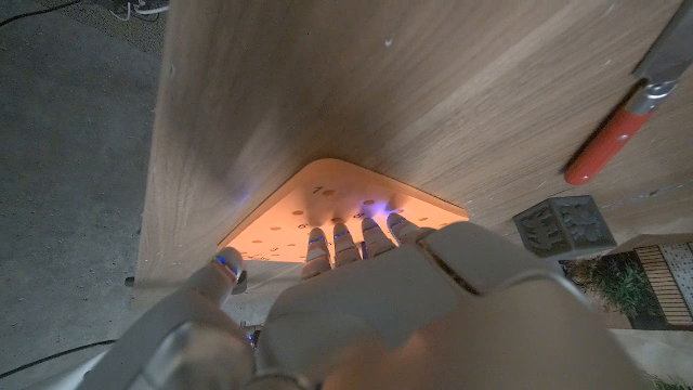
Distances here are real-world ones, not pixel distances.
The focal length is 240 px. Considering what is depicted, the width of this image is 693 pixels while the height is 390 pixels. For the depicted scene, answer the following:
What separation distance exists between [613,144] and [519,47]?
0.115 metres

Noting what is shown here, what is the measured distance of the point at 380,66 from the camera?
9.9 cm

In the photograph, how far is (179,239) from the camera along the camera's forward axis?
25.1cm

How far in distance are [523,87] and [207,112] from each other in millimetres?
149

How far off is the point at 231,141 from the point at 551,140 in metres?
0.200

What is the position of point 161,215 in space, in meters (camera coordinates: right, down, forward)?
(-0.144, 0.011, 0.195)

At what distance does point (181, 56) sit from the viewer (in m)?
0.087

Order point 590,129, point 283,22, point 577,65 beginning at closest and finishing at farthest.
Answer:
point 283,22 < point 577,65 < point 590,129

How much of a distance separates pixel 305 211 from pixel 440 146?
4.03 inches

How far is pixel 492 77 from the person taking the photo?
10.9cm

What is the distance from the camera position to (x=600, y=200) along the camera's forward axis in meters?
0.286

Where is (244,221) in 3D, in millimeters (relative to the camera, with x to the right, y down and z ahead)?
(-87, 17, 217)

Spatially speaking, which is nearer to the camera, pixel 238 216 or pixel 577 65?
pixel 577 65

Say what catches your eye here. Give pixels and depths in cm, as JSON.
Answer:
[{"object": "pegboard", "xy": [314, 206], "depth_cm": 17.9}, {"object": "grey block", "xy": [559, 225], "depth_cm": 25.0}, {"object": "red-handled knife", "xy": [613, 138], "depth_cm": 14.7}]

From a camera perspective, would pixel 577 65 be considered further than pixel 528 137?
No

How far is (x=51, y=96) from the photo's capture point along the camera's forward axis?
68.6 cm

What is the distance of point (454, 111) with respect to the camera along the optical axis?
126 millimetres

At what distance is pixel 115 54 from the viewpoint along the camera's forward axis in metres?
0.779
